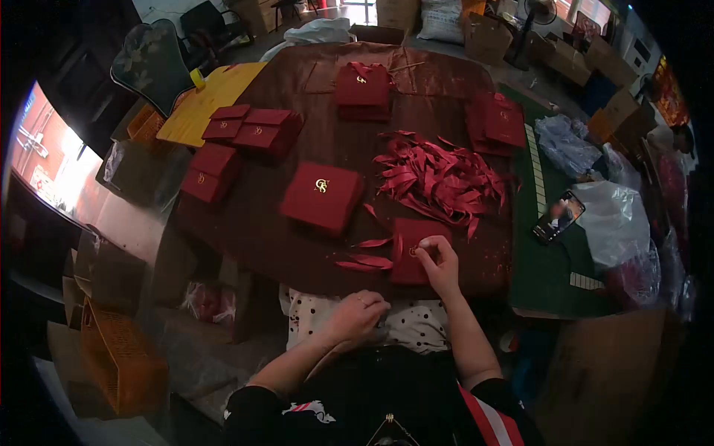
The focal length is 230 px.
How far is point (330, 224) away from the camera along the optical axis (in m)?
0.484

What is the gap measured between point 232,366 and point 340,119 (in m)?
1.180

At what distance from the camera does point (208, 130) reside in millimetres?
580

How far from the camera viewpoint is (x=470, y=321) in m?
0.379

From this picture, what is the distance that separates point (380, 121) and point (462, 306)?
52.8cm

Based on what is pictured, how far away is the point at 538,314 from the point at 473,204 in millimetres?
332

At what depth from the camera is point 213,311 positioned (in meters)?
0.701

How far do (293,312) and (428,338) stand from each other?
1.144 feet

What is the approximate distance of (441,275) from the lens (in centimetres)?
41.0

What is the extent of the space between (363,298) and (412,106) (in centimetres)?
59.5

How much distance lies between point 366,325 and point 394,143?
1.486 ft

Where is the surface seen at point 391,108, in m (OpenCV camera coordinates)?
(0.112, -0.365, 0.655)

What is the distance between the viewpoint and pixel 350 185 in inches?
19.63

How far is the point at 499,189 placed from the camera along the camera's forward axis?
1.696 feet

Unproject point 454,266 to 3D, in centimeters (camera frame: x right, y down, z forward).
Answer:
(19.2, 8.3, 41.5)

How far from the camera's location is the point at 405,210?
51.4cm

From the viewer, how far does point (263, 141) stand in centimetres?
54.5

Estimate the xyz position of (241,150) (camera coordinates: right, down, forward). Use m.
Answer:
(-0.314, -0.200, 0.546)
